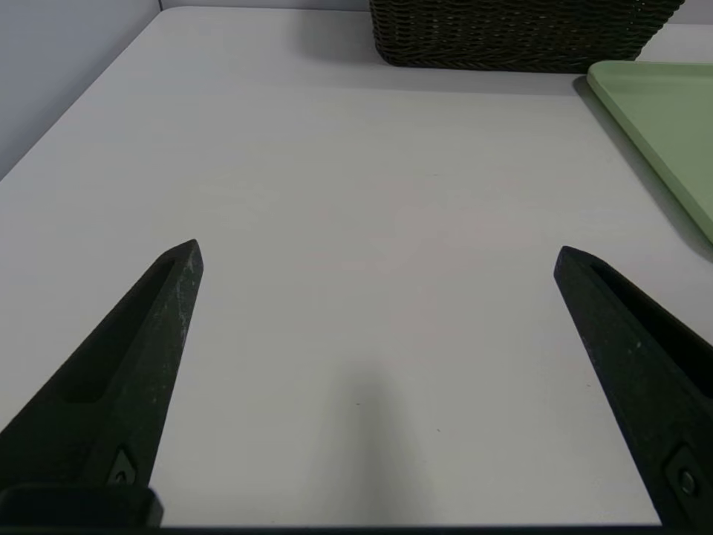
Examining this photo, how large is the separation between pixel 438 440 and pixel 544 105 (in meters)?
0.315

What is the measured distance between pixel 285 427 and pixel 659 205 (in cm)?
26.6

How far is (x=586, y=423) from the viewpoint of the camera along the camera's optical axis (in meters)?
0.193

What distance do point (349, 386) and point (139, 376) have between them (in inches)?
5.03

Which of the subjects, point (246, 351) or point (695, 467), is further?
point (246, 351)

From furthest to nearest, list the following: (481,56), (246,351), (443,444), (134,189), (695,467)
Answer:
(481,56) → (134,189) → (246,351) → (443,444) → (695,467)

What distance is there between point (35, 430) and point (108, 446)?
0.033 ft

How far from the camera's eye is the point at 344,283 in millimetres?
243

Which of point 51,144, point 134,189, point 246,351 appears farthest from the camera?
point 51,144

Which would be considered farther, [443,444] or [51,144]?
[51,144]

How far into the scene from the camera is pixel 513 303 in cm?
23.8

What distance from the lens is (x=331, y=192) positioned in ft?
0.979

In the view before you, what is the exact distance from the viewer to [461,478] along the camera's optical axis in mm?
175

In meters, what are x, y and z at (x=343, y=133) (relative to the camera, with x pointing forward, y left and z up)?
(0.352, 0.010, 0.098)

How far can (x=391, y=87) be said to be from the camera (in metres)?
0.412

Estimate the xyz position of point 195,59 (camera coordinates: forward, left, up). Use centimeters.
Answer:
(44.3, 15.1, 19.5)

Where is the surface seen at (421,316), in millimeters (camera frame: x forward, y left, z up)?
(230, -31, -23)

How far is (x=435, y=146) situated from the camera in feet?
1.125

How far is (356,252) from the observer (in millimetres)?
260

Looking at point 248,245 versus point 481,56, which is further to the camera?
point 481,56

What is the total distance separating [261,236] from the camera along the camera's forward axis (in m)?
0.266

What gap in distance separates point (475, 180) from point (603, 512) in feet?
0.667

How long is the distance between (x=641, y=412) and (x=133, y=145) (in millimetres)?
338
